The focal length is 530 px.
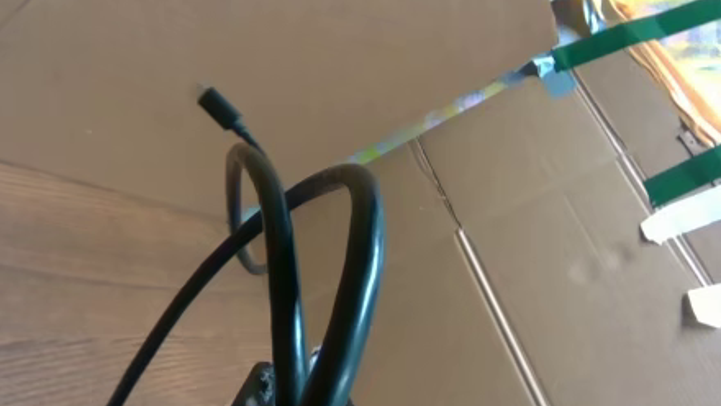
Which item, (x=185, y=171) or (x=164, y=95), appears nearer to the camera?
(x=164, y=95)

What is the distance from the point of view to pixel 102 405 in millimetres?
656

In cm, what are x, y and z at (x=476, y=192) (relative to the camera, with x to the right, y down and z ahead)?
(22.3, -2.1, 107.6)

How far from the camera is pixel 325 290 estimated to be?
3.736 feet

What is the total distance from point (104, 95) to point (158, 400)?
0.440 metres

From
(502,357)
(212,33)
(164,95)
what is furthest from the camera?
(502,357)

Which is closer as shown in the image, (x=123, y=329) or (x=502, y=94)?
(x=123, y=329)

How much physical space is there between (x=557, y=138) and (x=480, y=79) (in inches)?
7.13

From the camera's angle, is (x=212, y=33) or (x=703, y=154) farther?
(x=703, y=154)

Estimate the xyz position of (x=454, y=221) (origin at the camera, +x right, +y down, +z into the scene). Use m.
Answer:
(0.182, 0.037, 1.079)

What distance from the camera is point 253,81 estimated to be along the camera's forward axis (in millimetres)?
764

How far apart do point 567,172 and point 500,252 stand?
0.191 meters

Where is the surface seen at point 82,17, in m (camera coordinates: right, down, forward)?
(-0.300, -0.202, 0.544)

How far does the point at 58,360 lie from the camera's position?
2.060ft

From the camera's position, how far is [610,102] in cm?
102.0

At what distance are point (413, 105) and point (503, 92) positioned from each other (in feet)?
0.638

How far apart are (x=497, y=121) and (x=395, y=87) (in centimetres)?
25.2

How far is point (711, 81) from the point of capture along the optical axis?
97.3 cm

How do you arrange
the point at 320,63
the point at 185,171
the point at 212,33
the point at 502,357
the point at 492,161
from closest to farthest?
the point at 212,33 < the point at 320,63 < the point at 185,171 < the point at 502,357 < the point at 492,161

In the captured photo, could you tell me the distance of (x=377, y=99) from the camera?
957 millimetres

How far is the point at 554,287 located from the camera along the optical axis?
39.35 inches

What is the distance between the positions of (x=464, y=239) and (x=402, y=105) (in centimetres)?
28.9

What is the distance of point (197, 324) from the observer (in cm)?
91.2
